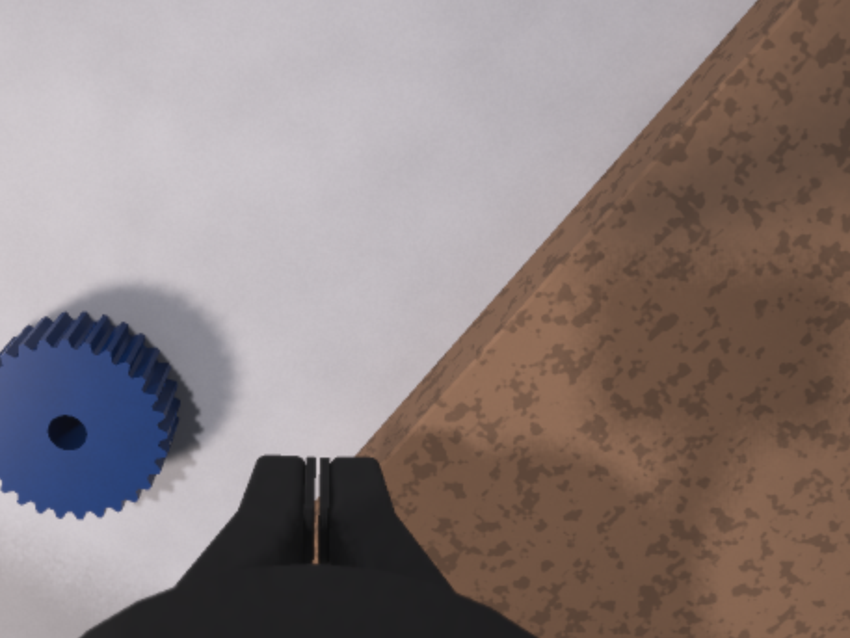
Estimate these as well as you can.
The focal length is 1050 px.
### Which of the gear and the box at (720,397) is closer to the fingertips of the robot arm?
gear

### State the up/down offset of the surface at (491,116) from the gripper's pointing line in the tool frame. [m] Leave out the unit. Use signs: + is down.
-0.052

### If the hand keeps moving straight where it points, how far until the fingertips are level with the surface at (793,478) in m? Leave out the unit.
0.064

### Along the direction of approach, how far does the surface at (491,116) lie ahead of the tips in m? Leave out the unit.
0.086

